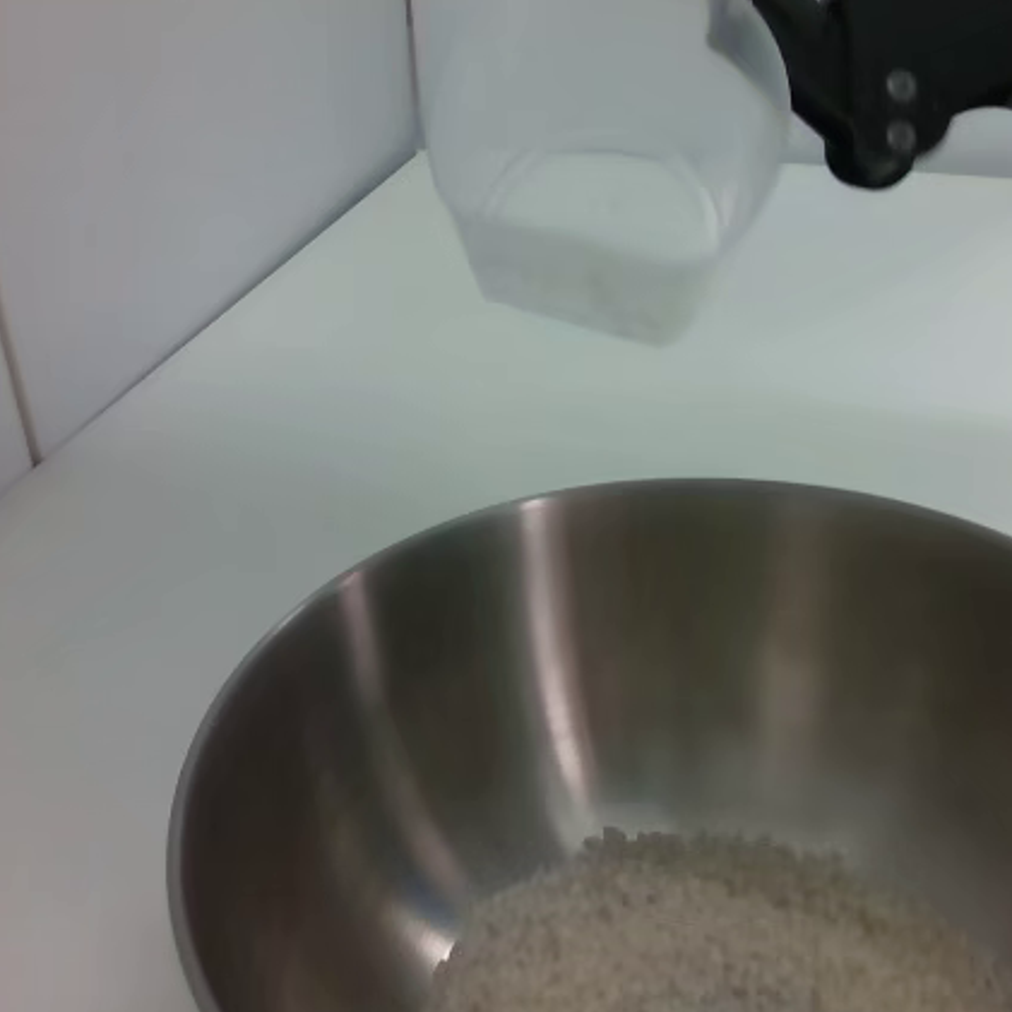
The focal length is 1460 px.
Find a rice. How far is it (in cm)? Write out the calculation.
Location: (731, 967)
Endpoints: (455, 955), (984, 955)
Span in pixels = 984 - 455 = 529 px
True span: about 12.9 cm
Depth = focal length * true span / span in pixels = 1460 * 12.9 / 529 = 35.6 cm
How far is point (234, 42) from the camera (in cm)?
68.9
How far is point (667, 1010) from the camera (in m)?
0.36
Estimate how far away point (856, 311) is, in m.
0.67
